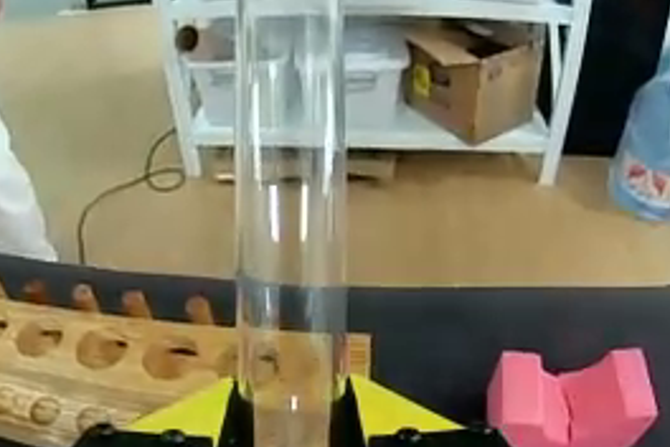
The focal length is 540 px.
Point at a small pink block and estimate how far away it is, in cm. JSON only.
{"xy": [607, 394], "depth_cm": 21.6}
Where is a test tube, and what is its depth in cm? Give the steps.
Location: (293, 123)
Opposite edges: (236, 304), (343, 302)
Apparent span = √((343 - 236)² + (304 - 302)²) = 107 px
Real span ≈ 2.1 cm
Depth = focal length × real span / apparent span = 540 × 2.1 / 107 = 10.6 cm
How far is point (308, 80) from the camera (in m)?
0.106
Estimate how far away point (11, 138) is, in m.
2.047
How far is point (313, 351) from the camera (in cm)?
9.7
